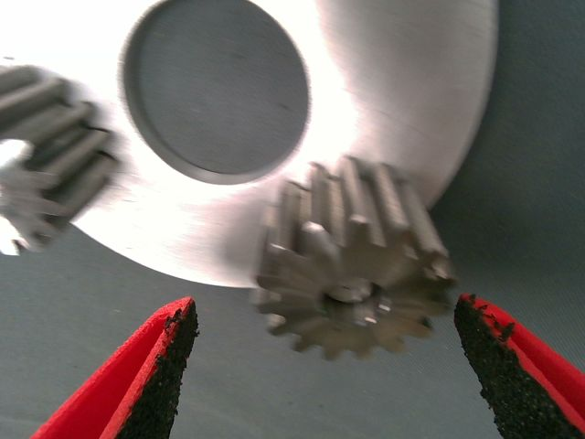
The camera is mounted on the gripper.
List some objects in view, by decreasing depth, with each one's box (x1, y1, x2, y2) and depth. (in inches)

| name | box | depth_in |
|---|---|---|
| round metal plate | [0, 0, 497, 287] | 3.5 |
| metal gear | [0, 67, 117, 254] | 3.4 |
| metal gear | [251, 157, 453, 359] | 3.2 |

